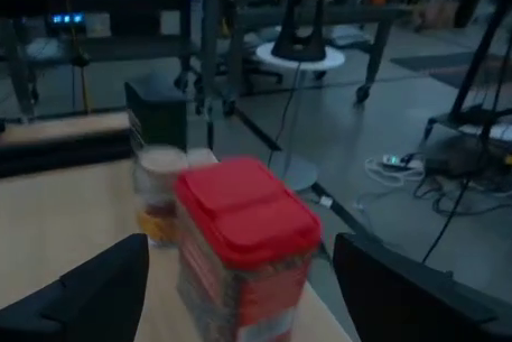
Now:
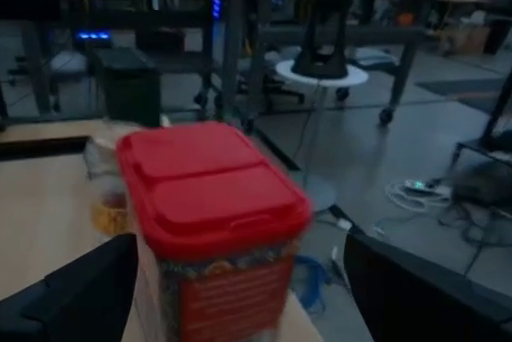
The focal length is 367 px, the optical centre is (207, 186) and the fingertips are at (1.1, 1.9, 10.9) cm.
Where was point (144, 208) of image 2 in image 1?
[212, 234]
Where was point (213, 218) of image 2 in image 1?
[262, 240]
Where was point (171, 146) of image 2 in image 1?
[217, 181]
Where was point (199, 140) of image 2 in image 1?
[236, 174]
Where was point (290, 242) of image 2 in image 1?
[309, 251]
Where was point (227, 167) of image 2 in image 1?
[261, 197]
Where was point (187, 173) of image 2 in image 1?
[234, 204]
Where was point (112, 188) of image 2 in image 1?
[155, 203]
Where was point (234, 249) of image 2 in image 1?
[276, 259]
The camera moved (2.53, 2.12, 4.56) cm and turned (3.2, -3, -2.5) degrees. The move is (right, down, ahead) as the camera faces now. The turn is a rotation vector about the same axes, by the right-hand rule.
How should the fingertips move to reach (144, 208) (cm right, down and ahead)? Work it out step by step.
In image 1: (212, 234)
Lens distortion: small
Corrected for the turn = (212, 234) rotated by (-3.2, 3, 2.5) degrees = (229, 256)
Disparity in x = 229 - 144 = 85 px
Pixels from centre = 229 - 207 = 22 px
Depth = (focal length * move right - pixels from centre * move ahead) / disparity = (367 * 2.53 - 22 * 4.56) / 85 = (928.51 - 100.32) / 85 = 828.19 / 85 = 9.7 cm
Right of the camera = (x - centre x) * depth / focal length = (144 - 207) * 9.7 / 367 = -1.7 cm
Down from the camera = (y - centre y) * depth / focal length = (208 - 186) * 9.7 / 367 = 0.6 cm
From the fingertips = (right, down, depth) - fingertips = (-1.7, 0.6, 9.7) - (1.1, 1.9, 10.9) = (-2.8, -1.3, -1.2) cm
If I closed now, would that point be between the fingertips? maybe
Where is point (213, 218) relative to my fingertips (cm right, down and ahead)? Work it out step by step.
In image 1: (262, 240)
Lens distortion: small
Corrected for the turn = (262, 240) rotated by (-3.2, 3, 2.5) degrees = (280, 265)
Disparity in x = 280 - 213 = 67 px
Pixels from centre = 280 - 207 = 73 px
Depth = (focal length * move right - pixels from centre * move ahead) / disparity = (367 * 2.53 - 73 * 4.56) / 67 = (928.51 - 332.88) / 67 = 595.63 / 67 = 8.9 cm
Right of the camera = (x - centre x) * depth / focal length = (213 - 207) * 8.9 / 367 = 0.1 cm
Down from the camera = (y - centre y) * depth / focal length = (218 - 186) * 8.9 / 367 = 0.8 cm
From the fingertips = (right, down, depth) - fingertips = (0.1, 0.8, 8.9) - (1.1, 1.9, 10.9) = (-1.0, -1.1, -2.0) cm
If I closed now, would that point be between the fingertips? maybe
